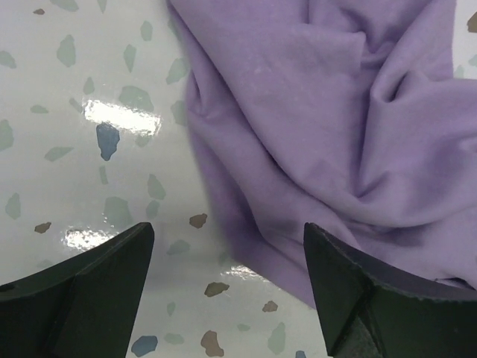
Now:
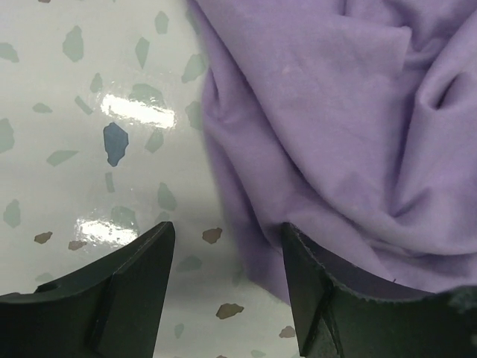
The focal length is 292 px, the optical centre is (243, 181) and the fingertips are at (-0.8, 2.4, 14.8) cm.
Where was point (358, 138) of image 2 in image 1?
[324, 129]
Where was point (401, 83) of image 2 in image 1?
[359, 80]
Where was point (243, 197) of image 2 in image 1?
[225, 184]
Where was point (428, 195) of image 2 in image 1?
[386, 178]
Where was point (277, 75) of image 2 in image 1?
[250, 75]
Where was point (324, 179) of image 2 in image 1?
[296, 165]
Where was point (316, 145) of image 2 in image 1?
[287, 135]
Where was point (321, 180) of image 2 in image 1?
[293, 167]
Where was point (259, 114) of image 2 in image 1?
[236, 110]
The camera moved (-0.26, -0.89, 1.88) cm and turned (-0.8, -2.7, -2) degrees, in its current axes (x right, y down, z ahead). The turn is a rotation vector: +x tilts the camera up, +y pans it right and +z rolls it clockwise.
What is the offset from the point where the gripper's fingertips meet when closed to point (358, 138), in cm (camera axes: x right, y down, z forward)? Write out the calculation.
Match in image 1: (324, 129)
Lens distortion: small
Corrected for the turn = (324, 129) rotated by (0.8, 2.7, 2) degrees = (341, 127)
Disparity in x = 341 - 358 = -17 px
Pixels from centre = 341 - 243 = 98 px
Depth = (focal length * move right - pixels from centre * move ahead) / disparity = (292 * (-0.26) - 98 * 1.88) / (-17) = (-75.92 - 184.24) / (-17) = -260.16 / (-17) = 15.3 cm
Right of the camera = (x - centre x) * depth / focal length = (358 - 243) * 15.3 / 292 = 6.0 cm
Down from the camera = (y - centre y) * depth / focal length = (138 - 181) * 15.3 / 292 = -2.3 cm
From the fingertips = (right, down, depth) - fingertips = (6.0, -2.3, 15.3) - (-0.8, 2.4, 14.8) = (6.8, -4.7, 0.5) cm
Between the fingers? no
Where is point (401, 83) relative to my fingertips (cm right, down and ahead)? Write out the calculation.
Match in image 1: (359, 80)
Lens distortion: small
Corrected for the turn = (359, 80) rotated by (0.8, 2.7, 2) degrees = (380, 78)
Disparity in x = 380 - 401 = -21 px
Pixels from centre = 380 - 243 = 137 px
Depth = (focal length * move right - pixels from centre * move ahead) / disparity = (292 * (-0.26) - 137 * 1.88) / (-21) = (-75.92 - 257.56) / (-21) = -333.48 / (-21) = 15.9 cm
Right of the camera = (x - centre x) * depth / focal length = (401 - 243) * 15.9 / 292 = 8.6 cm
Down from the camera = (y - centre y) * depth / focal length = (83 - 181) * 15.9 / 292 = -5.3 cm
From the fingertips = (right, down, depth) - fingertips = (8.6, -5.3, 15.9) - (-0.8, 2.4, 14.8) = (9.4, -7.7, 1.1) cm
Between the fingers? no
